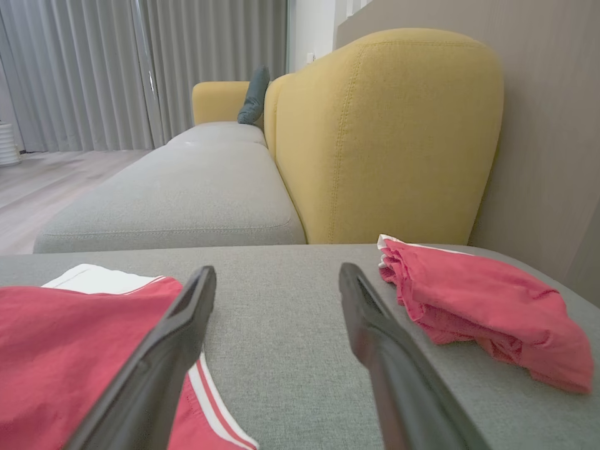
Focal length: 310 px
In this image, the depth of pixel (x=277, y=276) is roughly 35.2 centimeters.
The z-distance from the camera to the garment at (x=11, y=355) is 18.8 centimeters.
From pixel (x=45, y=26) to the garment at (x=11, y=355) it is 425.6 centimeters.
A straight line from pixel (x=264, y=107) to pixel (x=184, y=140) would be 89.8 centimeters long.
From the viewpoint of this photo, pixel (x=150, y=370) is 6.4 centimeters away.
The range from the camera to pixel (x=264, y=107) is 233.4 centimeters.
